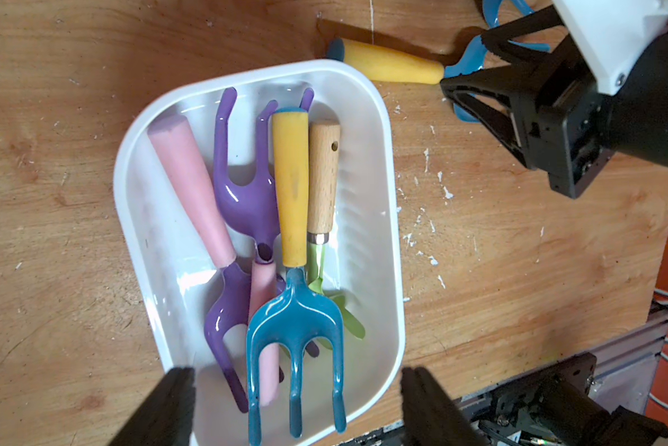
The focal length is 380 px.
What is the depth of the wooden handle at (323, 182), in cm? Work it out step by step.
Actual span ≈ 7.8 cm
Edges: (322, 233), (325, 122)
Span in pixels = √((325 − 322)² + (233 − 122)²) = 111 px
Distance = focal length × actual span / span in pixels = 380 × 7.8 / 111 = 26.7 cm
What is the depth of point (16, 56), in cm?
21.0
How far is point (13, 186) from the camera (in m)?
0.223
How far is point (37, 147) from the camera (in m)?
0.223
